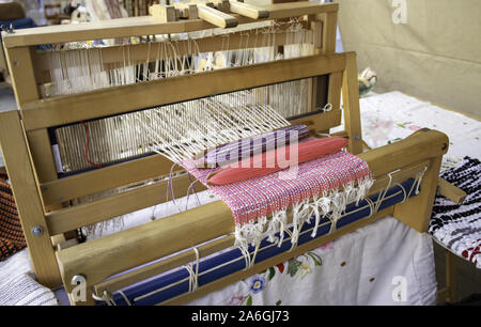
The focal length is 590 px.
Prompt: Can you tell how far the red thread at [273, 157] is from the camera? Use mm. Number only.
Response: 1113

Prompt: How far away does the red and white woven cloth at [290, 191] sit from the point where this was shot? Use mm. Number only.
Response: 1045

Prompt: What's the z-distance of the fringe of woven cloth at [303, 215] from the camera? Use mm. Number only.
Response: 1070

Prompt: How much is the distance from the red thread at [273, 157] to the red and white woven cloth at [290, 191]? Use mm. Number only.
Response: 96

